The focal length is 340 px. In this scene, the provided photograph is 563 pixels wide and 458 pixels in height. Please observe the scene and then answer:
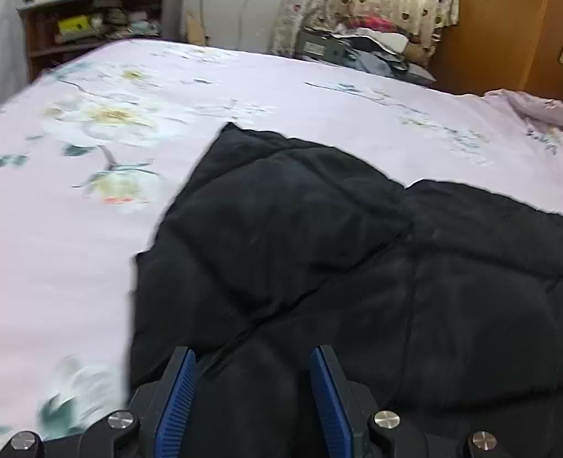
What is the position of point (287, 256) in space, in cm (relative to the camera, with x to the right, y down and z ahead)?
(0.3, 1.3, 15.6)

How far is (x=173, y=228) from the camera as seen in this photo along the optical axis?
0.172 metres

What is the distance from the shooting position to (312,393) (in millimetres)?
117

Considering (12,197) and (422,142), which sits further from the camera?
(422,142)

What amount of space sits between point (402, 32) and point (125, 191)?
1710mm

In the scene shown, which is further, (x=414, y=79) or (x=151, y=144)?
(x=414, y=79)

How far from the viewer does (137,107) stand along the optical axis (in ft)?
1.443

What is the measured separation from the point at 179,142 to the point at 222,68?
0.420 meters

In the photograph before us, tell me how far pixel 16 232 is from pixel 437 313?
0.294 meters

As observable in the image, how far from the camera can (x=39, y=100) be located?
38.7 cm

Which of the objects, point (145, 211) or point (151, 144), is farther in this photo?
point (151, 144)

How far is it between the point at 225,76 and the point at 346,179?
22.14 inches

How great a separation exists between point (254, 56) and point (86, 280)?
88.7 cm

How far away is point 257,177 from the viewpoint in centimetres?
18.8

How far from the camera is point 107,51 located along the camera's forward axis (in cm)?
68.8

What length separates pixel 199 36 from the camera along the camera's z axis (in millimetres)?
1545

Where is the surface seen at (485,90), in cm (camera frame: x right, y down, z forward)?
(100.4, -69.6, 134.3)

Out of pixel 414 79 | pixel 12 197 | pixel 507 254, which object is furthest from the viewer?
pixel 414 79

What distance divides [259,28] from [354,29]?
0.510m

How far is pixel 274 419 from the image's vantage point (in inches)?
4.31

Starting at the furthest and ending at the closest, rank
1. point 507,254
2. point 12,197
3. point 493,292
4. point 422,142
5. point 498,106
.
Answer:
1. point 498,106
2. point 422,142
3. point 12,197
4. point 507,254
5. point 493,292

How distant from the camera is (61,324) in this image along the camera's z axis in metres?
0.177

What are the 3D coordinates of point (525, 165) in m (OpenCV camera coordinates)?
(0.630, -0.181, 0.696)
